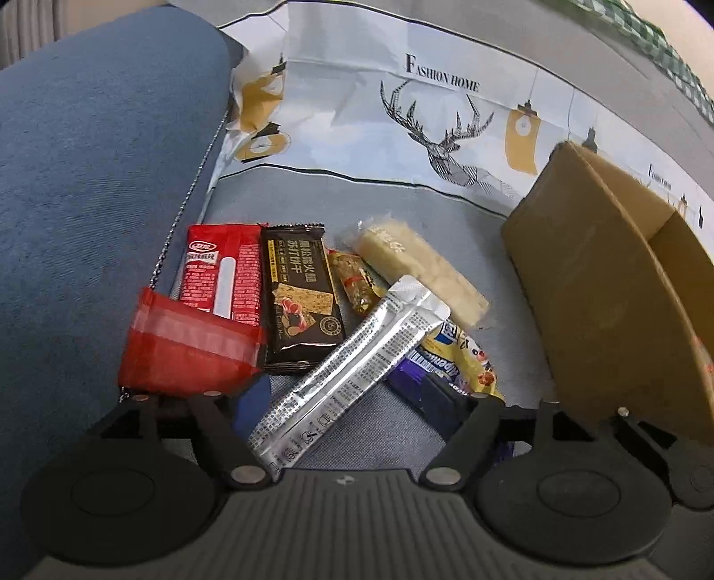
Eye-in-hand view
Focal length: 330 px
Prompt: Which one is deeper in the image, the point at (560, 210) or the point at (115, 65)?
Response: point at (560, 210)

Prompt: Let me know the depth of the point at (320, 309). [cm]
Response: 20.8

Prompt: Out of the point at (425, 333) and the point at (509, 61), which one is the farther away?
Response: point at (509, 61)

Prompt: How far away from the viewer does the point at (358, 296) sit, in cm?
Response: 22.3

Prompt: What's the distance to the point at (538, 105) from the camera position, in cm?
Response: 40.6

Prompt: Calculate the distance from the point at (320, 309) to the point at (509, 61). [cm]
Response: 47.8

